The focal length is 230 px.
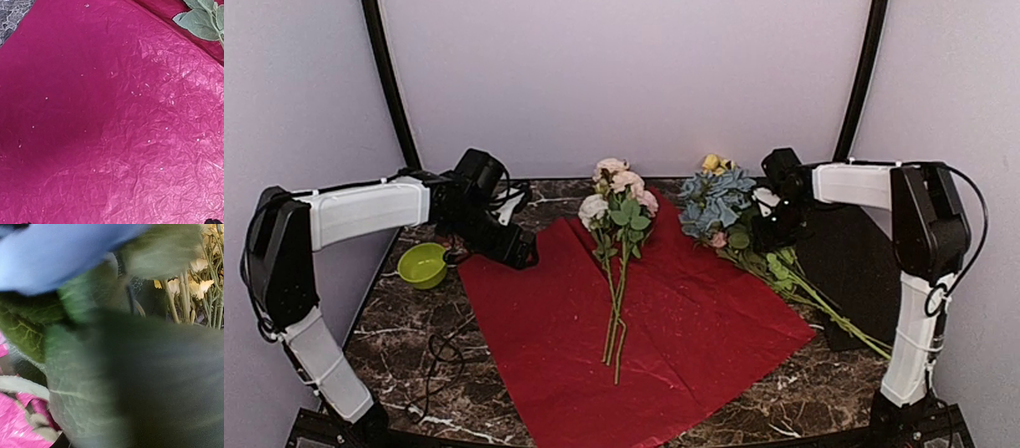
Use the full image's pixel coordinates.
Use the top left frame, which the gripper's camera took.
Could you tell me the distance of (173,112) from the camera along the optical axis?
0.19 metres

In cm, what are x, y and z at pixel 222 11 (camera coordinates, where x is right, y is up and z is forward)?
(9.0, 8.2, 16.0)

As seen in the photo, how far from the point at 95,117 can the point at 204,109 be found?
0.319ft

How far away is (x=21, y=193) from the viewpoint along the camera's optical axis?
17.7cm

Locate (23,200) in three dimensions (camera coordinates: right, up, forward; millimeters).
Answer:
(-75, -75, 177)

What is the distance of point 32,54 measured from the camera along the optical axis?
0.617 feet

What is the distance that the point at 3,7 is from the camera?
7.57 inches

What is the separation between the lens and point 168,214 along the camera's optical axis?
0.19 m

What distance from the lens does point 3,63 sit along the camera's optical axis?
0.603ft

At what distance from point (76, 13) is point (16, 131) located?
0.12 m

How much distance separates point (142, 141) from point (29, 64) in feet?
0.38

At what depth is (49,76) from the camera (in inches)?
7.40

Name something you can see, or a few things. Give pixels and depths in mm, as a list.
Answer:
- paper (107, 120): 189 mm

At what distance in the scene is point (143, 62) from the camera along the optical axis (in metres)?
0.19

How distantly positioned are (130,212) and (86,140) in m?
0.07
